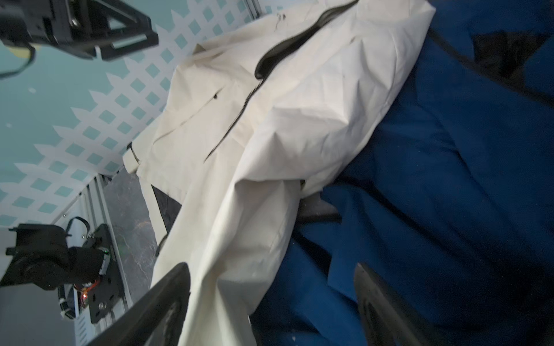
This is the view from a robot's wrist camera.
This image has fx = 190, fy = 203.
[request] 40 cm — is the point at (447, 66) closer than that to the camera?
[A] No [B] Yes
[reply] B
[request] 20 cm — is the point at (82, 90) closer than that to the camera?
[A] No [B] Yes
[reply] A
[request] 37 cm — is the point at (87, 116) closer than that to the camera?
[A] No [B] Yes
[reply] A
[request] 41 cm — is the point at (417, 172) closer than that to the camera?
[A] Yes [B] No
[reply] A
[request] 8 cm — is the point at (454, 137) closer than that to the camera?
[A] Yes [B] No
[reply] B
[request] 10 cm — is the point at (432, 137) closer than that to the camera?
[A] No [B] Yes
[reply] A
